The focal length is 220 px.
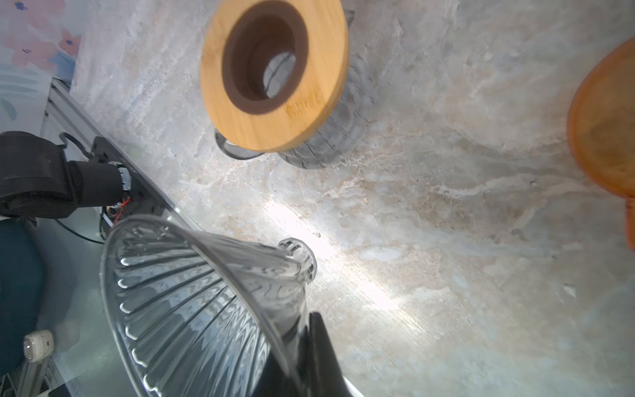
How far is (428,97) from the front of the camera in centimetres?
19.2

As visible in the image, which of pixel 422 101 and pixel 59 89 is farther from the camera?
pixel 59 89

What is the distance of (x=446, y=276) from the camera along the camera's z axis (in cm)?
19.1

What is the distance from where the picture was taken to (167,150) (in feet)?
1.078

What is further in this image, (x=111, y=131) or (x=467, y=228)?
(x=111, y=131)

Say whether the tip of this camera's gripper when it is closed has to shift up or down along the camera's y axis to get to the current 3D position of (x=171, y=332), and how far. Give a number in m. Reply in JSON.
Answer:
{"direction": "down", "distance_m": 0.019}

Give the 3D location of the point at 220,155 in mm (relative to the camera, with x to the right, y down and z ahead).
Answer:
(-105, -52, 288)

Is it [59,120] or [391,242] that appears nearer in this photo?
[391,242]

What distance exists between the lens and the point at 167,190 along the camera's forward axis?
1.089ft

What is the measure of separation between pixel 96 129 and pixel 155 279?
444 millimetres

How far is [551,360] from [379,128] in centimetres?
21.3

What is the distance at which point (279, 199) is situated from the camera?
255mm

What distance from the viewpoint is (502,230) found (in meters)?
0.175

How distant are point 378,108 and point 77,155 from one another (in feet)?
1.722

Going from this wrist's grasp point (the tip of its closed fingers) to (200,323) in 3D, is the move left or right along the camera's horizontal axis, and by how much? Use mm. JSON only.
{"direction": "left", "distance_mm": 57}

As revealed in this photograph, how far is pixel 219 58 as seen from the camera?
0.144m

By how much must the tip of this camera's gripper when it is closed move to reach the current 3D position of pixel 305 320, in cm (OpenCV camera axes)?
(0.3, -0.6, -0.7)

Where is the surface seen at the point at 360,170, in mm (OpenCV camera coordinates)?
(58, -26, 217)

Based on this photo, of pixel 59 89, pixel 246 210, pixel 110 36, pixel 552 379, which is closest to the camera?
pixel 552 379

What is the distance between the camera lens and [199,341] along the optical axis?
0.128 m

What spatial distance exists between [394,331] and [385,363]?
0.032m

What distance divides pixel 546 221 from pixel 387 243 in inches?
4.46

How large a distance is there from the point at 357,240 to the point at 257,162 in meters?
0.141

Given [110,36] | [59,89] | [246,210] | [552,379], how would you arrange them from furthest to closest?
[59,89] → [110,36] → [246,210] → [552,379]

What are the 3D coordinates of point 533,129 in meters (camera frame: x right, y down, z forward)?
(0.173, -0.048, 0.165)

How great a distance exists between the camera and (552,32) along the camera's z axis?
15.9 cm

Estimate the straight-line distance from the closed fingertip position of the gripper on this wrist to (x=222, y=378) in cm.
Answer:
6.9
